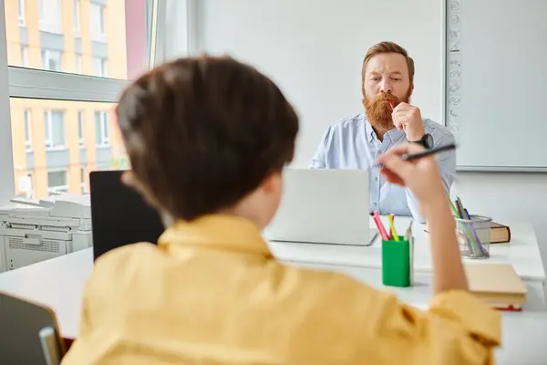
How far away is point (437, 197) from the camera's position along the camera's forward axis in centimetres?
84

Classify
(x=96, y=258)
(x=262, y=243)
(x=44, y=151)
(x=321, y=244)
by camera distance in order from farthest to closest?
(x=44, y=151), (x=321, y=244), (x=96, y=258), (x=262, y=243)

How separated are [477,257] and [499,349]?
22.8 inches

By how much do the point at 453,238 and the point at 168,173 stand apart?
0.43 meters

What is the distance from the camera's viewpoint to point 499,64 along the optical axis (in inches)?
116

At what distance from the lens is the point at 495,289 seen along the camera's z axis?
3.89 feet

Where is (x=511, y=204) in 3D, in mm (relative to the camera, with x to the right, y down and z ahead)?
(1285, 120, 3027)

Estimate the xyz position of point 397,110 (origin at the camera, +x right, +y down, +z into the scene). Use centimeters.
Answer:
(52, -30, 233)

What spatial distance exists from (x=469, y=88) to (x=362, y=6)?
77 cm

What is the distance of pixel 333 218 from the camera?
69.1 inches

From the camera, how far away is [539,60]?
2.89 meters

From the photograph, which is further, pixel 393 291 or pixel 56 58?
pixel 56 58

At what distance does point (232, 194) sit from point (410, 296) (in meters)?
0.73

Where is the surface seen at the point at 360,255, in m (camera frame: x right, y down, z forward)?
(0.25, 0.21, 1.63)

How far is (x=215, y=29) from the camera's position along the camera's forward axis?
361 centimetres

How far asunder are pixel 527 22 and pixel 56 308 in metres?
2.65

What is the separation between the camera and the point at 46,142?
270cm

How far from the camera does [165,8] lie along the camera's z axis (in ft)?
11.9

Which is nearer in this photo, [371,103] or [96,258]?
[96,258]

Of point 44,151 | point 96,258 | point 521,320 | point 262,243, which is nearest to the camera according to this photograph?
point 262,243

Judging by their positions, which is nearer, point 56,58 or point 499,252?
point 499,252

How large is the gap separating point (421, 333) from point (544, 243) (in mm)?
2679

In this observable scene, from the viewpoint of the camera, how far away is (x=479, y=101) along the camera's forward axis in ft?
9.81
